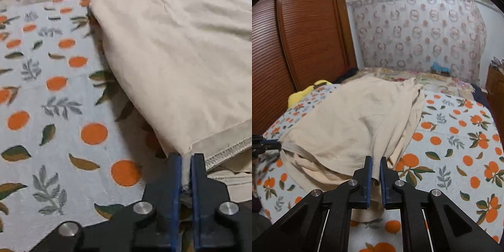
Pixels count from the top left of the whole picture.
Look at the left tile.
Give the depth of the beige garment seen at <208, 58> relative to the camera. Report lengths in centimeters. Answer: 22.3 centimeters or so.
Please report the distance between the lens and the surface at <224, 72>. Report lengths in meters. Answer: Close to 0.211 meters.
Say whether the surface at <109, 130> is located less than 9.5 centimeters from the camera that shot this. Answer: no
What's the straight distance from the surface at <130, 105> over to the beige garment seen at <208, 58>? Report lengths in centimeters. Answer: Looks like 9.5 centimeters.
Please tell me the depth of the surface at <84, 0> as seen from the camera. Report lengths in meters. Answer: Roughly 0.351 meters.
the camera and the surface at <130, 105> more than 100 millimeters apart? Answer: yes
